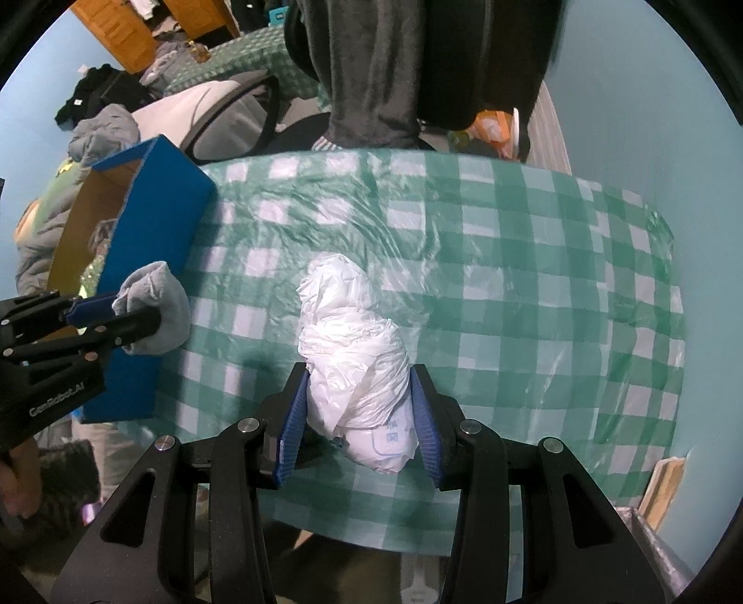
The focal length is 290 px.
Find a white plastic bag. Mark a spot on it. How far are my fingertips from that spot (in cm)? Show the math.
Where the fingertips would meet: pixel (362, 380), depth ≈ 12.9 cm
White plastic bag: pixel (352, 349), depth ≈ 10.1 cm
Ahead = object depth - fingertip depth = 10.1 - 12.9 = -2.8 cm
Right of the fingertips ≈ -0.4 cm
Down from the fingertips ≈ -1.9 cm
Total distance = √(ahead² + right² + down²) = √((-2.8)² + (-0.4)² + (-1.9)²) = 3.4 cm
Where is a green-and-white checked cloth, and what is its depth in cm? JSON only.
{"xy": [532, 288], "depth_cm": 21.4}
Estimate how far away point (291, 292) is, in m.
0.256
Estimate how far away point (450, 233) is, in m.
0.240
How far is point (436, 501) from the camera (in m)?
0.190
